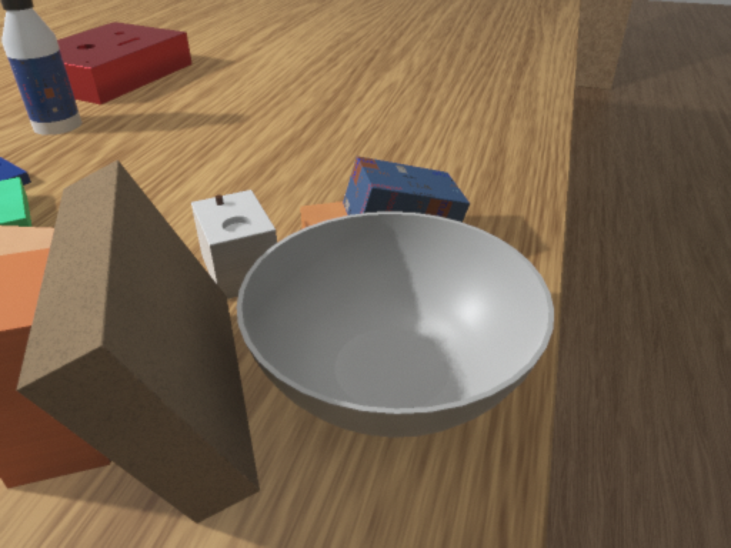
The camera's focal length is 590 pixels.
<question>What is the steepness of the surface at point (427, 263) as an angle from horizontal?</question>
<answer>58 degrees</answer>
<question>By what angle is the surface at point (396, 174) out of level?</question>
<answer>17 degrees</answer>
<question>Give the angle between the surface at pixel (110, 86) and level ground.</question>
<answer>90 degrees</answer>
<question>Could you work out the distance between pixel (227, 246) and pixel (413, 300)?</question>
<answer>138 millimeters</answer>
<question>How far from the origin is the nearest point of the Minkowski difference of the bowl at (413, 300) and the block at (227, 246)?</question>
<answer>36 millimeters</answer>
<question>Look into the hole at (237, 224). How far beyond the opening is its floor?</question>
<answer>6 millimeters</answer>
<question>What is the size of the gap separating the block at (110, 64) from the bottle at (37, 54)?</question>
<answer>46 millimeters</answer>
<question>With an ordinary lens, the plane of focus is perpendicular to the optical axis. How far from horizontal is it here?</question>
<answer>53 degrees</answer>
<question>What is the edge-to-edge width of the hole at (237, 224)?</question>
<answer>22 millimeters</answer>
